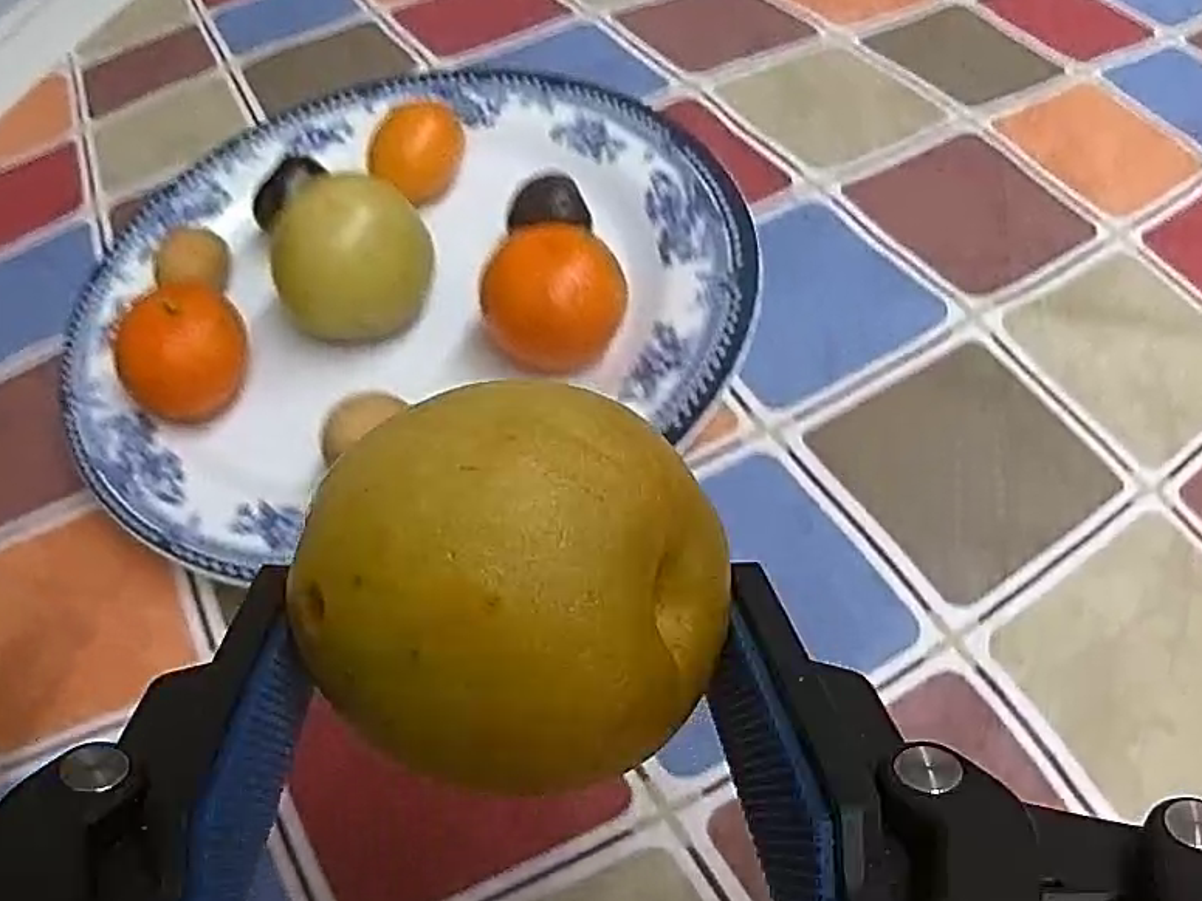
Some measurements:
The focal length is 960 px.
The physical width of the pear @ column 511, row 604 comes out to 5 cm.
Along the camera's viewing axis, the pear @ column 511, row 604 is 9 cm out.
